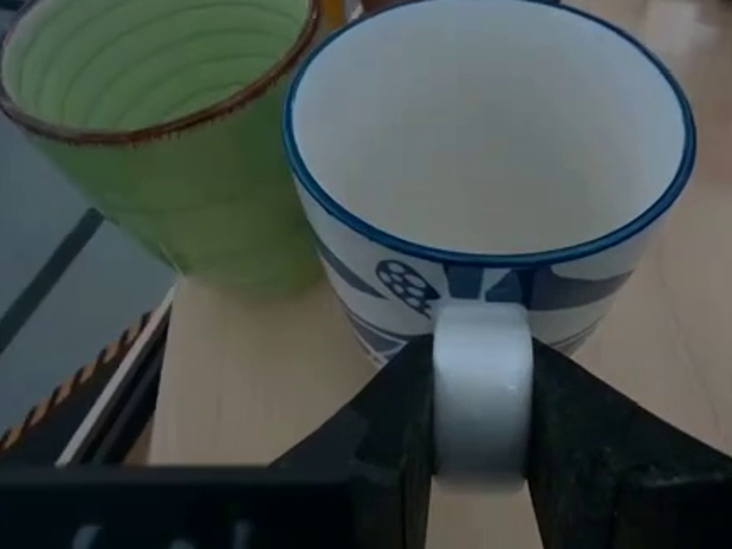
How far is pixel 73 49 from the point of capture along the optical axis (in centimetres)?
16.0

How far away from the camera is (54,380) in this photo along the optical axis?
134.9 cm

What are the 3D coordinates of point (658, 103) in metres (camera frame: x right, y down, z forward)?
(0.065, -0.038, 0.113)

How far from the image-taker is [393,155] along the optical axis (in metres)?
0.141

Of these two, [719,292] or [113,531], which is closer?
[113,531]

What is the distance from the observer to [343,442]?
0.065m

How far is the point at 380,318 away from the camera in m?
0.120

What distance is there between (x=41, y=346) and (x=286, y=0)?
1476 mm

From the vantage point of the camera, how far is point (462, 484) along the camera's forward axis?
94 millimetres

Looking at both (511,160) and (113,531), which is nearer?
(113,531)

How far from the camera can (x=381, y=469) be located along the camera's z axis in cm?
5.9

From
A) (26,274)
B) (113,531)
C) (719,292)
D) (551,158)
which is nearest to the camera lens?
(113,531)

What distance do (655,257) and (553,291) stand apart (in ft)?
1.028

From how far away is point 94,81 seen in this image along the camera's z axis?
0.549ft

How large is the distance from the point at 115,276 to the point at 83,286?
8.1 cm

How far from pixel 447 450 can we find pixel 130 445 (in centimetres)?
31.0

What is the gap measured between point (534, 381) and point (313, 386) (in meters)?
0.123

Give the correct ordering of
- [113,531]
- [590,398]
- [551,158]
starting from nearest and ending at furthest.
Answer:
[113,531], [590,398], [551,158]

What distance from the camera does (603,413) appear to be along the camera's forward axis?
69 mm

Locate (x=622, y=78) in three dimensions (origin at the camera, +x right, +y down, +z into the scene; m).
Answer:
(0.060, -0.046, 0.121)

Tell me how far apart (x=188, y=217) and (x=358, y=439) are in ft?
0.320

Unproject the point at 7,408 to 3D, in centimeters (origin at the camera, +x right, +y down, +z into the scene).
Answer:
(-80.6, 30.5, 133.3)
